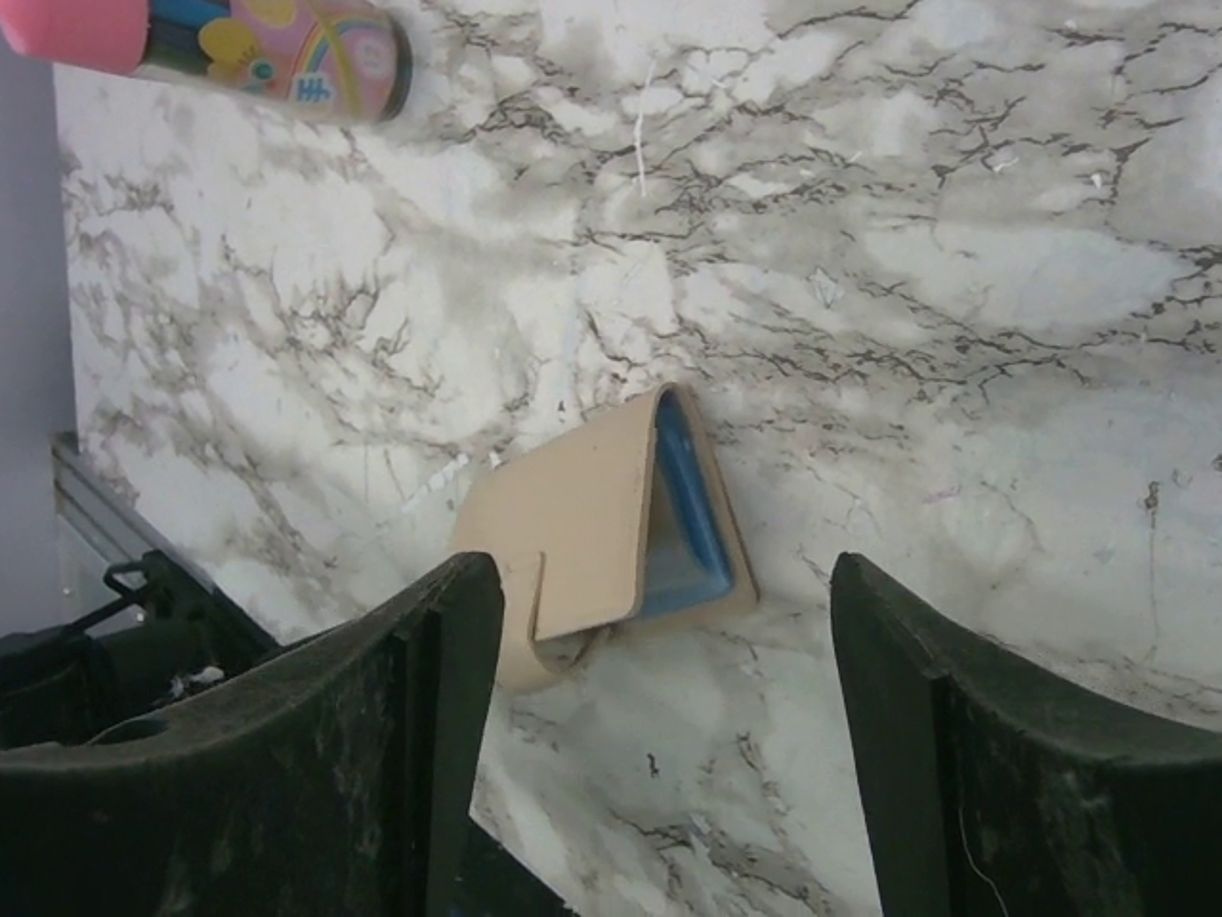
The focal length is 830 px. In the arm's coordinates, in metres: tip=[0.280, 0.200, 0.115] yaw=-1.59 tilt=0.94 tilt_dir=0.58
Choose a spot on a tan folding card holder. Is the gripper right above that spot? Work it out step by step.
Tan folding card holder: at (600, 516)
Where the gripper would land: (900, 490)
Error right in the picture: about -0.077 m
Error up in the picture: about -0.010 m
Picture right, in the arm's axes = (cos(yaw), sin(yaw)) = (cos(-1.59), sin(-1.59)) = (-0.019, -1.000)
Picture up, in the arm's axes = (-sin(yaw), cos(yaw)) = (1.000, -0.019)
Move = error right * picture right + error up * picture up = -0.077 * (-0.019, -1.000) + (-0.010) * (1.000, -0.019) = (-0.009, 0.077) m
Goal = tip + move = (0.280, 0.200) + (-0.009, 0.077) = (0.271, 0.277) m
Distance to move = sqrt((-0.009)^2 + 0.077^2) = 0.078 m
Lined up (within 0.02 m)? 0.078 >= 0.02, so no
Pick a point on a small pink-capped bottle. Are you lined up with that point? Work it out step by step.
Small pink-capped bottle: at (314, 56)
Where the gripper would land: (900, 490)
Error right in the picture: about -0.203 m
Error up in the picture: about 0.144 m
Picture right, in the arm's axes = (cos(yaw), sin(yaw)) = (cos(-1.59), sin(-1.59)) = (-0.019, -1.000)
Picture up, in the arm's axes = (-sin(yaw), cos(yaw)) = (1.000, -0.019)
Move = error right * picture right + error up * picture up = -0.203 * (-0.019, -1.000) + 0.144 * (1.000, -0.019) = (0.148, 0.200) m
Goal = tip + move = (0.280, 0.200) + (0.148, 0.200) = (0.428, 0.400) m
Distance to move = sqrt(0.148^2 + 0.200^2) = 0.249 m
Lined up (within 0.02 m)? 0.249 >= 0.02, so no
